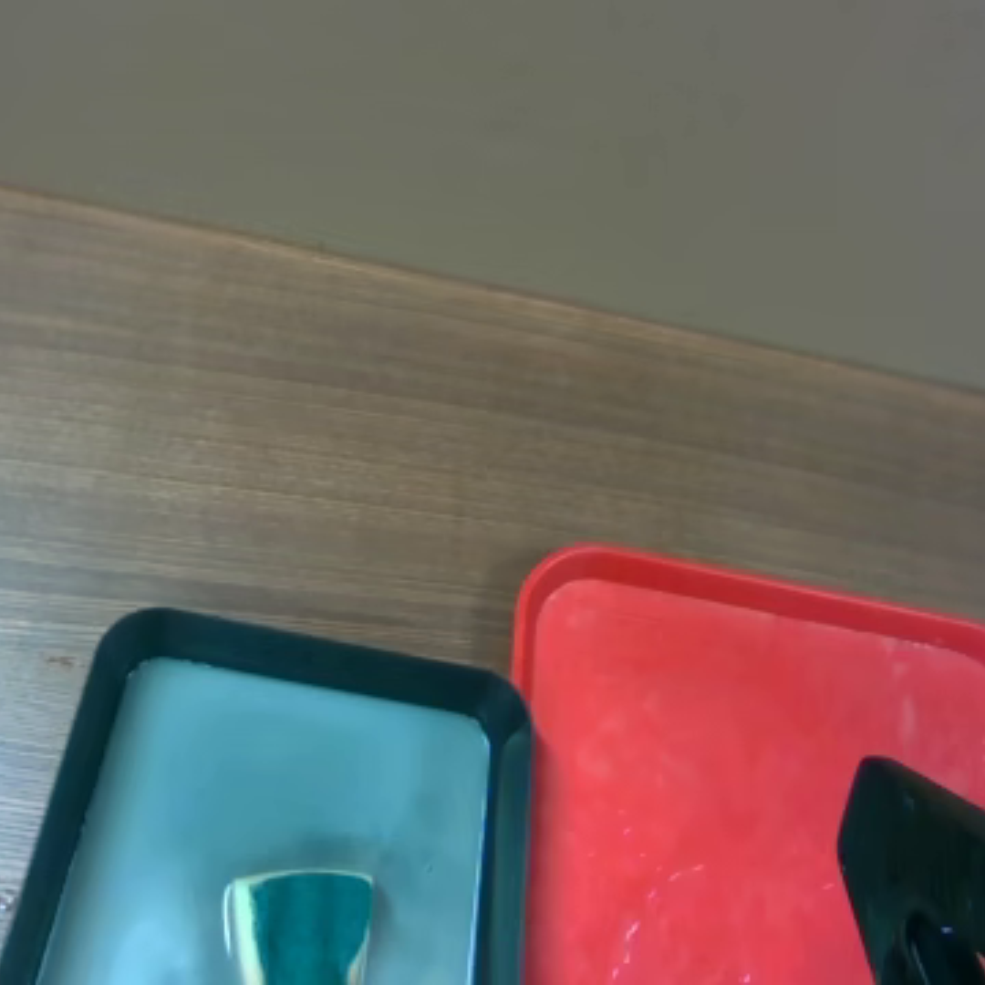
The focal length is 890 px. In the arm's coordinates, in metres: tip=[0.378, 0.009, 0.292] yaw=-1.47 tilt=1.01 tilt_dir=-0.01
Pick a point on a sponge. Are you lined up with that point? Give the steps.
Sponge: at (296, 917)
Spot straight below the gripper: (267, 971)
Error right in the picture: about 0.008 m
Error up in the picture: about 0.017 m
Picture right, in the arm's axes = (cos(yaw), sin(yaw)) = (cos(-1.47), sin(-1.47)) = (0.101, -0.995)
Picture up, in the arm's axes = (-sin(yaw), cos(yaw)) = (0.995, 0.101)
Move = error right * picture right + error up * picture up = 0.008 * (0.101, -0.995) + 0.017 * (0.995, 0.101) = (0.018, -0.006) m
Target = tip + move = (0.378, 0.009) + (0.018, -0.006) = (0.396, 0.003) m
Distance to move = sqrt(0.018^2 + (-0.006)^2) = 0.019 m
Lined up (within 0.02 m)? 0.019 < 0.02, so yes
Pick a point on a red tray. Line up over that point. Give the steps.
Red tray: at (756, 740)
Spot straight below the gripper: (267, 971)
Error right in the picture: about 0.230 m
Error up in the picture: about 0.104 m
Picture right, in the arm's axes = (cos(yaw), sin(yaw)) = (cos(-1.47), sin(-1.47)) = (0.101, -0.995)
Picture up, in the arm's axes = (-sin(yaw), cos(yaw)) = (0.995, 0.101)
Move = error right * picture right + error up * picture up = 0.230 * (0.101, -0.995) + 0.104 * (0.995, 0.101) = (0.127, -0.218) m
Target = tip + move = (0.378, 0.009) + (0.127, -0.218) = (0.505, -0.209) m
Distance to move = sqrt(0.127^2 + (-0.218)^2) = 0.252 m
Lined up to begin with (within 0.02 m)? 0.252 >= 0.02, so no
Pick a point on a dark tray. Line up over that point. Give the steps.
Dark tray: at (157, 740)
Spot straight below the gripper: (267, 971)
Error right in the picture: about -0.055 m
Error up in the picture: about 0.089 m
Picture right, in the arm's axes = (cos(yaw), sin(yaw)) = (cos(-1.47), sin(-1.47)) = (0.101, -0.995)
Picture up, in the arm's axes = (-sin(yaw), cos(yaw)) = (0.995, 0.101)
Move = error right * picture right + error up * picture up = -0.055 * (0.101, -0.995) + 0.089 * (0.995, 0.101) = (0.083, 0.064) m
Target = tip + move = (0.378, 0.009) + (0.083, 0.064) = (0.461, 0.073) m
Distance to move = sqrt(0.083^2 + 0.064^2) = 0.105 m
Lined up to begin with (within 0.02 m)? 0.105 >= 0.02, so no
